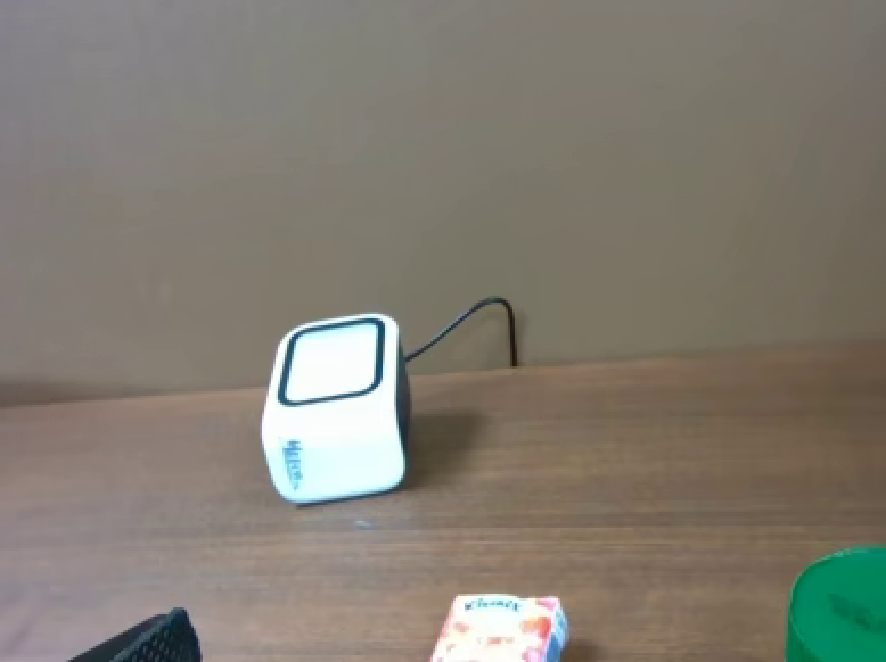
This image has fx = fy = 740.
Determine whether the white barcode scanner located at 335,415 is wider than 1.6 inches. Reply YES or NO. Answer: YES
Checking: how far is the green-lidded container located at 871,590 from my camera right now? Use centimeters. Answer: Estimated at 22.8 centimeters.
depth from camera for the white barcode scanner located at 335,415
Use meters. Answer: Approximately 0.477 meters.
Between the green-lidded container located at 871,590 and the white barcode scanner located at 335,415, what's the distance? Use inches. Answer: Estimated: 13.7 inches.
